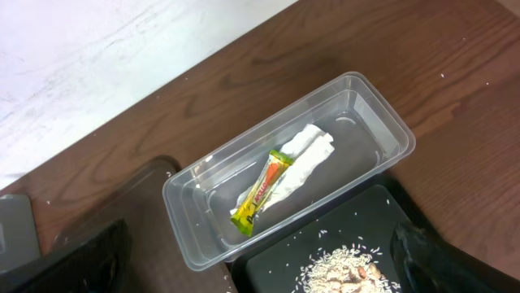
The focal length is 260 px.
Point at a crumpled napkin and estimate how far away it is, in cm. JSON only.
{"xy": [305, 159], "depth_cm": 41.1}
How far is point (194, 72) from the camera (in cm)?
55.3
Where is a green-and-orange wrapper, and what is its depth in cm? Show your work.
Pixel: (262, 191)
Endpoints: (239, 229), (283, 153)
Size in pixels = sqrt((283 - 239)**2 + (229 - 153)**2) = 88 px
Physical size ~ 13.8 cm
Distance = focal length * physical size / size in pixels = 260 * 13.8 / 88 = 40.8 cm
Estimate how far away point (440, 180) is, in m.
0.375
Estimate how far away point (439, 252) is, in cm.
7.1
